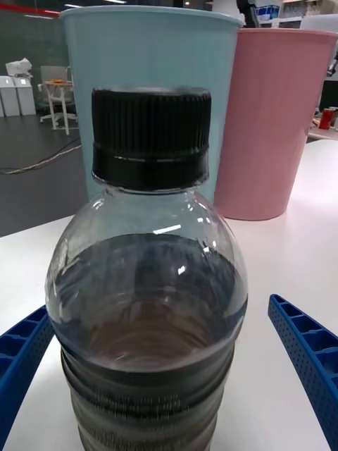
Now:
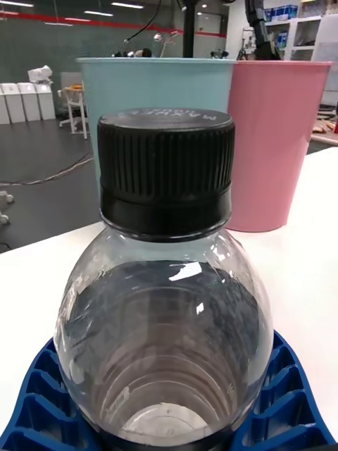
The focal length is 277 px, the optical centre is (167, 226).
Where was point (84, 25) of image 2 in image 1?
hidden
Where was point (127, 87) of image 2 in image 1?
[117, 44]
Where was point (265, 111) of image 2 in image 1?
[267, 86]
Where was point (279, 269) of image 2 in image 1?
[282, 259]
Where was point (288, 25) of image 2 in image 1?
[270, 24]
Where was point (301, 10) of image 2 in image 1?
[283, 11]
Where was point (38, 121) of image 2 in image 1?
[17, 117]
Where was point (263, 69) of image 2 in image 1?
[267, 37]
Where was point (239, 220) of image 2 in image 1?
[237, 208]
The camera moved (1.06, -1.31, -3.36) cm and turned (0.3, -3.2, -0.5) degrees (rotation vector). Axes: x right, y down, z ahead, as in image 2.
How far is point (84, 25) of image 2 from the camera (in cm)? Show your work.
Same point in image 1: hidden, so can't triangulate
Depth ≈ 579.5 cm
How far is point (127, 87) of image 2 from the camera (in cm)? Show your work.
Same point in image 1: (117, 44)
Lens distortion: small
Without the rotation = (117, 44) rotated by (-0.3, 3.2, 0.5) degrees = (135, 47)
Parallax in y = 47 − 87 = -40 px
Pixels from centre = 47 − 226 = -179 px
Depth = (focal length × move down − pixels from centre × move ahead) / parallax = (277 × (-1.31) − (-179) × (-3.36)) / (-40) = (-362.87 − 601.44) / (-40) = -964.31 / (-40) = 24.1 cm
